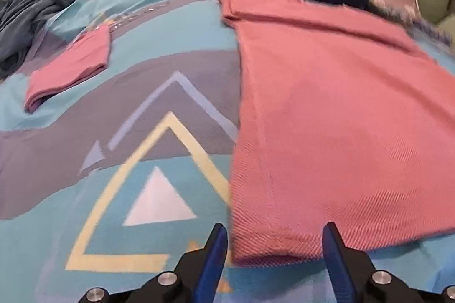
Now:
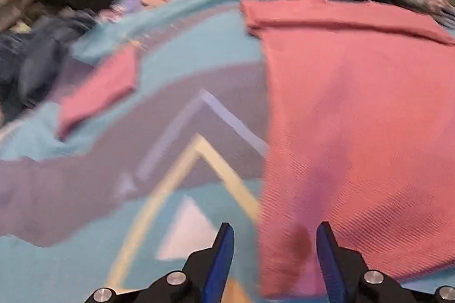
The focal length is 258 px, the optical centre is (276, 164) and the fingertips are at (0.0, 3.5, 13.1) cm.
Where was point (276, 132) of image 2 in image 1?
[246, 115]
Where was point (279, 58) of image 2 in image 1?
[253, 49]
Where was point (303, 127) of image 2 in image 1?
[273, 114]
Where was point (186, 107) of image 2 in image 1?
[159, 87]
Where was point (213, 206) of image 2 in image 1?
[180, 177]
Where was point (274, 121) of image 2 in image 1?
[245, 106]
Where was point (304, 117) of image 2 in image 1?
[275, 104]
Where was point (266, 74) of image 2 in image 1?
[238, 62]
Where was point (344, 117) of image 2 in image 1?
[311, 108]
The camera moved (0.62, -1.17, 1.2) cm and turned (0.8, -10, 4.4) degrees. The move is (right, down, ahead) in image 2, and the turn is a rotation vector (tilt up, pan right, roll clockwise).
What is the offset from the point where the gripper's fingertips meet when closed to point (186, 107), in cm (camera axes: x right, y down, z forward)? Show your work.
In image 1: (159, 87)
Lens distortion: too large to triangulate
Depth by eye ≈ 22.9 cm
Right of the camera ≈ -8.5 cm
Down from the camera ≈ -5.4 cm
From the fingertips = (right, down, depth) − fingertips = (-8.5, -5.4, 22.9) − (0.0, 3.5, 13.1) = (-8.5, -8.9, 9.8) cm
Is that point where the fingertips would close? no
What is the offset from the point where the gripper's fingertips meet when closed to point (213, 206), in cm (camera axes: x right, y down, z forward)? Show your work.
In image 1: (180, 177)
Lens distortion: small
With the camera's turn undone = (180, 177) rotated by (-0.8, 10, -4.4) degrees = (230, 185)
Parallax in y = 185 − 206 = -21 px
Pixels from centre = 185 − 164 = 21 px
Depth = (focal length × move down − pixels from centre × move ahead) ÷ parallax = (258 × (-1.17) − 21 × 1.2) ÷ (-21) = (-301.86 − 25.2) ÷ (-21) = -327.06 ÷ (-21) = 15.6 cm
Right of the camera ≈ -4.0 cm
Down from the camera ≈ 2.6 cm
From the fingertips = (right, down, depth) − fingertips = (-4.0, 2.6, 15.6) − (0.0, 3.5, 13.1) = (-4.0, -0.9, 2.5) cm
Is that point where the fingertips would close? no
